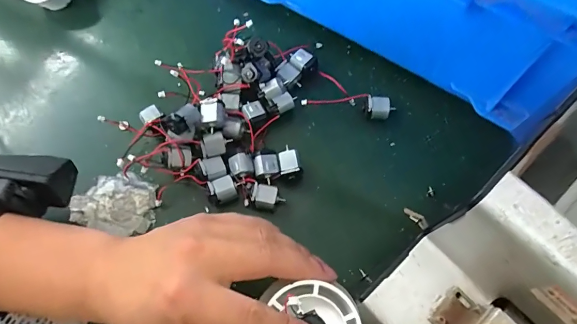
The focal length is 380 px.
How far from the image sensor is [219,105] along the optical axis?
306 mm

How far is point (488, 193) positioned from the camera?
0.547ft

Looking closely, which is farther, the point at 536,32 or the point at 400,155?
the point at 400,155

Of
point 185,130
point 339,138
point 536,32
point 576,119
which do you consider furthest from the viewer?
point 339,138

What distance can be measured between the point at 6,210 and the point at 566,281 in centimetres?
30.0

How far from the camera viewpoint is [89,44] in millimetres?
371

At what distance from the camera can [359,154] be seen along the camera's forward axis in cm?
33.2

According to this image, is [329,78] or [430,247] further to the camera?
[329,78]

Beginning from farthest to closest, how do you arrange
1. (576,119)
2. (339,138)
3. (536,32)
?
(339,138) → (536,32) → (576,119)

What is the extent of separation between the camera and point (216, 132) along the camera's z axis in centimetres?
31.1

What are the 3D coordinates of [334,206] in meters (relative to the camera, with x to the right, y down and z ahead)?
(0.039, 0.037, 0.319)

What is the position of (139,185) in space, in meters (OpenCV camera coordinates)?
(-0.122, 0.019, 0.315)

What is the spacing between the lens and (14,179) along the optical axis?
0.794ft

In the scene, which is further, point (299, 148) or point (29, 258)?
point (299, 148)

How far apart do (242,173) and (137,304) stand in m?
0.14

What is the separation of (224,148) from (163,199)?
0.07m

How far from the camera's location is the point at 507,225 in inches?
6.48

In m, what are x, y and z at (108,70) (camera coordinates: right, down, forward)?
(-0.181, -0.092, 0.386)

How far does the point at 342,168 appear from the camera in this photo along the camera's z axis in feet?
1.07

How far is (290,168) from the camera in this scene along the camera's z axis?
0.31 metres

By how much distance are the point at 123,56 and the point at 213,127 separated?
0.14 metres

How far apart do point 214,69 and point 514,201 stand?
10.11 inches
